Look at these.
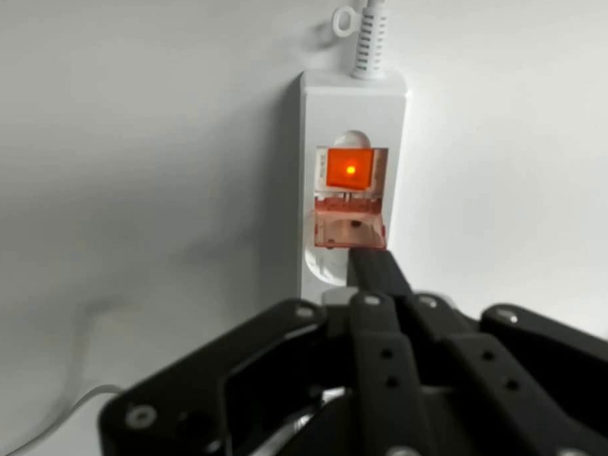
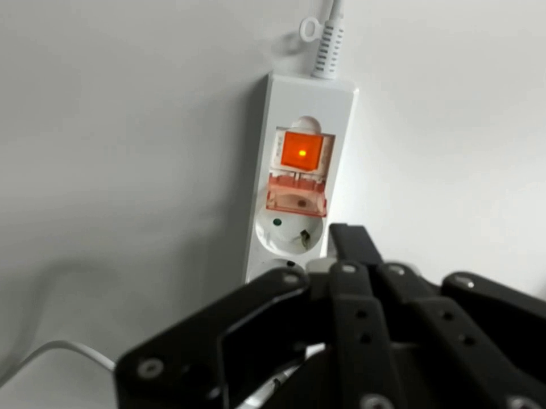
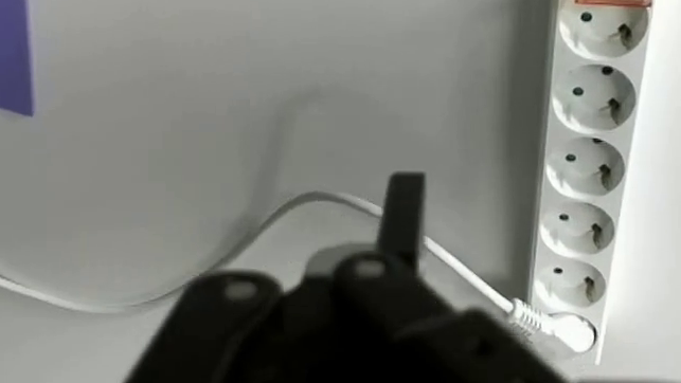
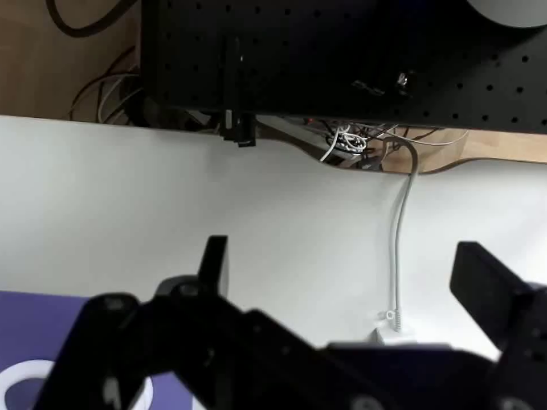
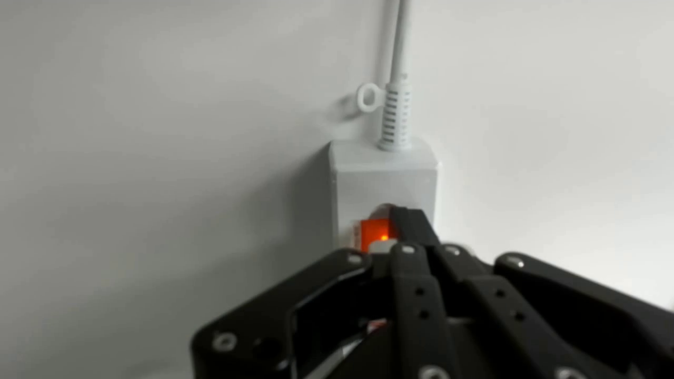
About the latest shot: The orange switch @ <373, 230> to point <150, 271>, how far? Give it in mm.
143 millimetres
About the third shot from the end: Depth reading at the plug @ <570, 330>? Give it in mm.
474 millimetres
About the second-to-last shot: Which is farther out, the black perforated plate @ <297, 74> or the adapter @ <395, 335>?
The adapter
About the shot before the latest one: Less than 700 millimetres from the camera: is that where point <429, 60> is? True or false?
True
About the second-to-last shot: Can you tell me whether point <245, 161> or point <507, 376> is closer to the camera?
Point <507, 376>
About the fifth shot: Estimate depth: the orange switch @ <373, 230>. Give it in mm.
174 millimetres
